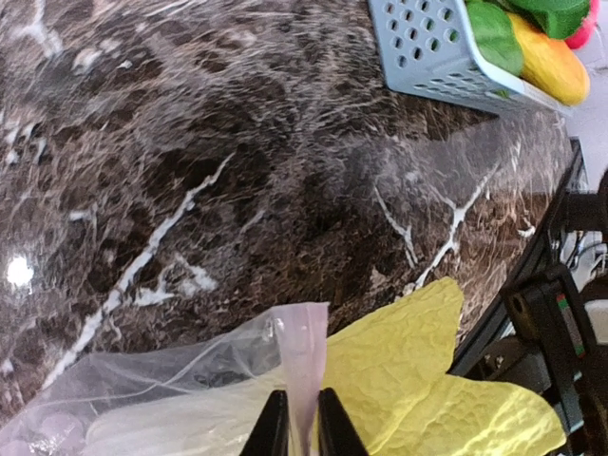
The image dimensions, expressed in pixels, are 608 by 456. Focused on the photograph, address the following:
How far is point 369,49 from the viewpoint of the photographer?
210 mm

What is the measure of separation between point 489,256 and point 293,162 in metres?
0.228

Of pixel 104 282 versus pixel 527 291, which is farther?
pixel 104 282

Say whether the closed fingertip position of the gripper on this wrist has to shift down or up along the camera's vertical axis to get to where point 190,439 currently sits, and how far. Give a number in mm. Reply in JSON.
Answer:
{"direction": "down", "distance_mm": 70}

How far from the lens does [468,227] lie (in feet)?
0.869

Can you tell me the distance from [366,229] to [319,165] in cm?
5.3

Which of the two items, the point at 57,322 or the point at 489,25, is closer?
the point at 57,322

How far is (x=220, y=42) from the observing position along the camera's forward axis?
16.3 centimetres

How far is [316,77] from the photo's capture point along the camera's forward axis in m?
0.191

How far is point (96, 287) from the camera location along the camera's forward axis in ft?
0.458

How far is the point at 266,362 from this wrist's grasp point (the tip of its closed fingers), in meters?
0.093

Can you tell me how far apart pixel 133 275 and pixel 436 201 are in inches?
8.65

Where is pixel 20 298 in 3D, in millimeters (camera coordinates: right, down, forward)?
(-138, 35, 120)

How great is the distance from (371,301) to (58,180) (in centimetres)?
20.3

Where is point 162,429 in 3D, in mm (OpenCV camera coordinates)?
(-76, 115, 152)

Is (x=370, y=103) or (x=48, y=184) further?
(x=370, y=103)

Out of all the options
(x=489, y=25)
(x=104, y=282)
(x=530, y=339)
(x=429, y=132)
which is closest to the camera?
(x=530, y=339)

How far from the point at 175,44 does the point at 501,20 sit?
219 mm

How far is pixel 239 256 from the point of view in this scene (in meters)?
0.173

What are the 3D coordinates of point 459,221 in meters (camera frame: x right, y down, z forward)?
(0.141, -0.006, 0.258)

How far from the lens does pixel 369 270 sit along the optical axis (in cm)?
21.3

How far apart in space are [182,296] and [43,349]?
84 mm

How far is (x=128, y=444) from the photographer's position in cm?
14.2

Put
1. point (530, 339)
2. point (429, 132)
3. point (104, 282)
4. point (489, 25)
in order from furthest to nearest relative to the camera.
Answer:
point (429, 132) > point (489, 25) > point (104, 282) > point (530, 339)

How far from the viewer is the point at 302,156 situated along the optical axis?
0.188 m

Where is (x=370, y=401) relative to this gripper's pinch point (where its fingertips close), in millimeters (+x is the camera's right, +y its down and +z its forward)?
(24, 6, 8)

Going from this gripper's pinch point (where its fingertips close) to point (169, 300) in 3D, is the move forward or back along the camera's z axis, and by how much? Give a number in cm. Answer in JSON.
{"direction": "forward", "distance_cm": 6.4}
